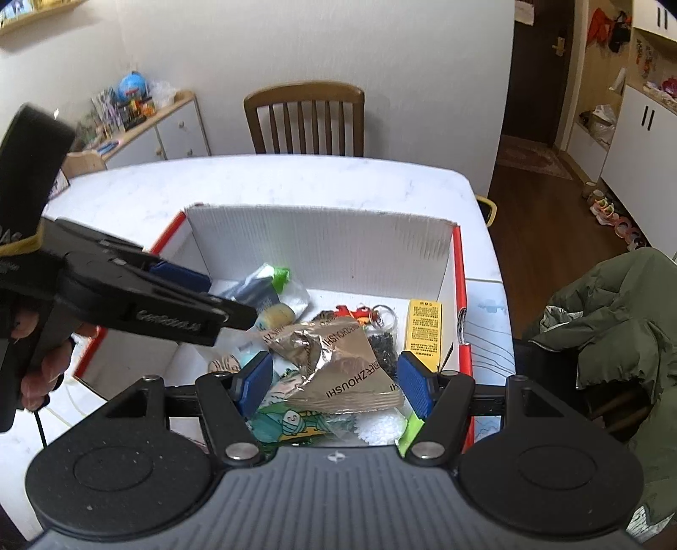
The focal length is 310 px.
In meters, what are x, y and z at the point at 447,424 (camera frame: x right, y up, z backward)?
(0.026, -0.033, -0.066)

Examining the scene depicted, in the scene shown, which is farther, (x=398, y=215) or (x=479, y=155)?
(x=479, y=155)

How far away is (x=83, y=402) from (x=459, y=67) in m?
1.343

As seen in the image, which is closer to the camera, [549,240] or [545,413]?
[545,413]

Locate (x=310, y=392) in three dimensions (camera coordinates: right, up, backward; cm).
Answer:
(-1.7, -7.4, -20.4)

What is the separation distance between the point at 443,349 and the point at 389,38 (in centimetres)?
111.1

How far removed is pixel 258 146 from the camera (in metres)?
1.143

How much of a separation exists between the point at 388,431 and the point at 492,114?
4.042 feet

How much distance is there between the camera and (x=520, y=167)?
2006mm

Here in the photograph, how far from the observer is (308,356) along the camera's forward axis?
0.769 ft

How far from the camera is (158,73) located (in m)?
1.022

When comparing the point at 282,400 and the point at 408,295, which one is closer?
the point at 282,400

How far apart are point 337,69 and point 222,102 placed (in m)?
0.512

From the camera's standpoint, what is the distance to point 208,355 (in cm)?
27.9

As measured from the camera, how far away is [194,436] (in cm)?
22.1

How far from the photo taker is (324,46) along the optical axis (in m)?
0.925

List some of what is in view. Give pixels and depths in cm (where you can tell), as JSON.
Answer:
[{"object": "silver foil pouch", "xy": [339, 368], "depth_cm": 20.8}, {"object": "wooden chair", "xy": [305, 118], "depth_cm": 109.0}, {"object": "yellow carton", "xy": [424, 330], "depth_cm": 27.5}, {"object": "green jacket", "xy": [614, 312]}]

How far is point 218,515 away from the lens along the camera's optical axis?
0.038 metres
